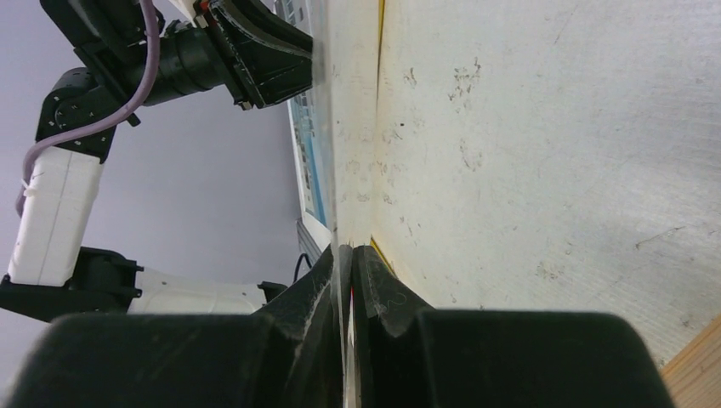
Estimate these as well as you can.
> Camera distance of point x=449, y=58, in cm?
24.8 cm
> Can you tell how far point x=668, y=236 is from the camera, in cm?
14.3 cm
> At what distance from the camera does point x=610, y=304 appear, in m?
0.173 m
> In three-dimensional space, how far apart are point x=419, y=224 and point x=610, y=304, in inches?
7.0 in
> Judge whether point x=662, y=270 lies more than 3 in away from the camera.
Yes
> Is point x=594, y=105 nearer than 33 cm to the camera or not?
Yes
